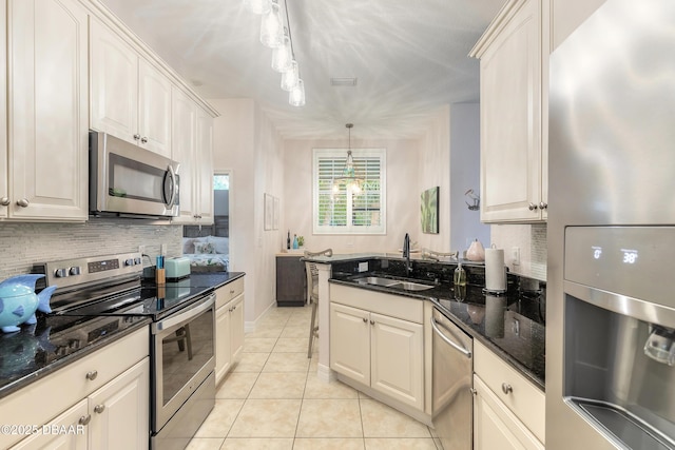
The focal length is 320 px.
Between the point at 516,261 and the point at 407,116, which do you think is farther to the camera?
the point at 407,116

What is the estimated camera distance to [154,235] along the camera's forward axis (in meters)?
2.72

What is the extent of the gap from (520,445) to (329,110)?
13.9 ft

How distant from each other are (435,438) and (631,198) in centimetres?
202

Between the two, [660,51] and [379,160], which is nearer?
[660,51]

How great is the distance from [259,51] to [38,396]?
2.92 metres

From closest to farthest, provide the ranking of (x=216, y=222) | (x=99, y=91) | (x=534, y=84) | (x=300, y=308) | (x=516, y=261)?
(x=534, y=84), (x=99, y=91), (x=516, y=261), (x=216, y=222), (x=300, y=308)

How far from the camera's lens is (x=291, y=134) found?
5.73 metres

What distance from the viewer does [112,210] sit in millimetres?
1738

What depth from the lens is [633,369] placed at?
0.62 meters

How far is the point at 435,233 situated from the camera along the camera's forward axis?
16.1 ft

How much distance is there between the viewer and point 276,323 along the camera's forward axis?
14.2ft

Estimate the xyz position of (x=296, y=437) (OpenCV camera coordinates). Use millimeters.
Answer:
(-258, 1353, 2016)

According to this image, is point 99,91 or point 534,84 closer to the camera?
point 534,84

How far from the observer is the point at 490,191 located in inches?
71.8

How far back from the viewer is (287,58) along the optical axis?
2.06 meters

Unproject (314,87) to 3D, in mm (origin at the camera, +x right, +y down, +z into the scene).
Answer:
(-269, -1628, 3768)

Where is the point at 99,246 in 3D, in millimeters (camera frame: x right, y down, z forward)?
(-1577, 140, 2104)

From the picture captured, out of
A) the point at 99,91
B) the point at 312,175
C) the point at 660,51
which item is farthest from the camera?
the point at 312,175

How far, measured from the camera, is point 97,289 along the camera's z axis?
6.48 ft

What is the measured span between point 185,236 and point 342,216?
9.58 feet

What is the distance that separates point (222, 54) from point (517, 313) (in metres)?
3.20

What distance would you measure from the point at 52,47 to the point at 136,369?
1526 mm
